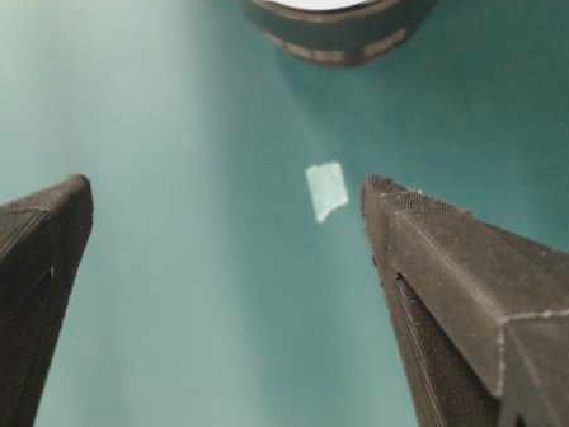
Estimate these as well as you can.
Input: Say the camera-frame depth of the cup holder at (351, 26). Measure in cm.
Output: 22.6 cm
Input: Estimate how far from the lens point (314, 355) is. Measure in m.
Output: 0.275 m
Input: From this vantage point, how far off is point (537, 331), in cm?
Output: 8.6 cm
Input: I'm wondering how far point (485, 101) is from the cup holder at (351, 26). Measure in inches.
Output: 2.8 in
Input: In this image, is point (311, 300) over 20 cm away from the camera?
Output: yes
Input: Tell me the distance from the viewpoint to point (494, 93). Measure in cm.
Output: 27.7 cm
